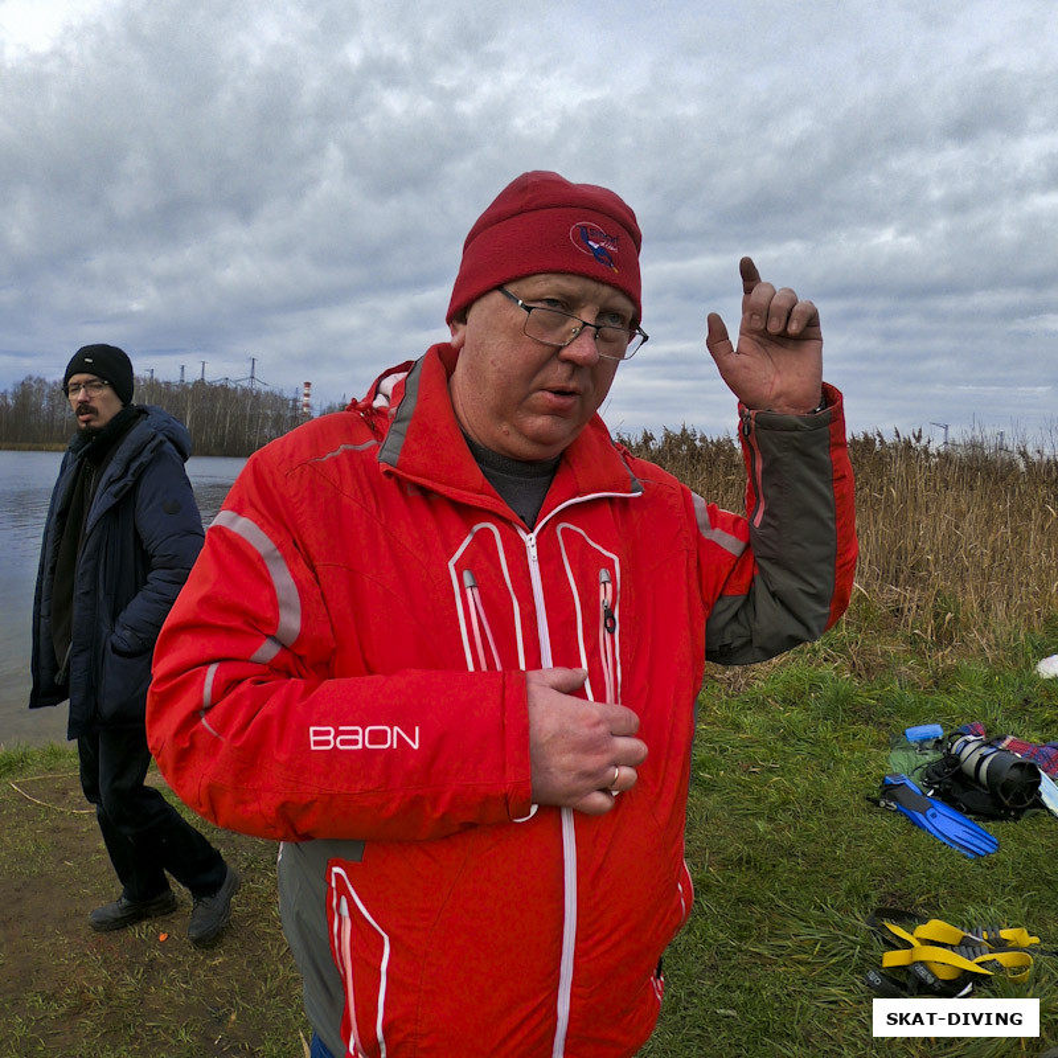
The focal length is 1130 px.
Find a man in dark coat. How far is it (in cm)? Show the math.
Location: (119, 626)
Opposite edges: (98, 345), (146, 917)
Size in the image = √((146 − 98)² + (917 − 345)²) = 574 px
Real size ≈ 172.9 cm
Distance from the camera = focal length × real size / size in the image = 1130 × 172.9 / 574 = 340.4 cm
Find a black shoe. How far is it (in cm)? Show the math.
Location: (130, 911)
Opposite edges: (89, 922), (175, 899)
Size in the image = √((175 − 89)² + (922 − 899)²) = 89 px
Real size ≈ 28.0 cm
Distance from the camera = focal length × real size / size in the image = 1130 × 28.0 / 89 = 355.5 cm
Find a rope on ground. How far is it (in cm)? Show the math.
Location: (45, 803)
Opposite edges: (8, 779), (90, 813)
Size in the image = √((90 − 8)² + (813 − 779)²) = 89 px
Real size ≈ 34.4 cm
Distance from the camera = focal length × real size / size in the image = 1130 × 34.4 / 89 = 436.8 cm
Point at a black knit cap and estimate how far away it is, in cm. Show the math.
Location: (103, 368)
Opposite edges: (74, 355), (132, 381)
Size in the image = √((132 − 74)² + (381 − 355)²) = 64 px
Real size ≈ 20.2 cm
Distance from the camera = focal length × real size / size in the image = 1130 × 20.2 / 64 = 356.7 cm
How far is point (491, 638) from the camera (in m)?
2.042
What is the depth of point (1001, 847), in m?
4.022
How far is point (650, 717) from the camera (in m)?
2.134
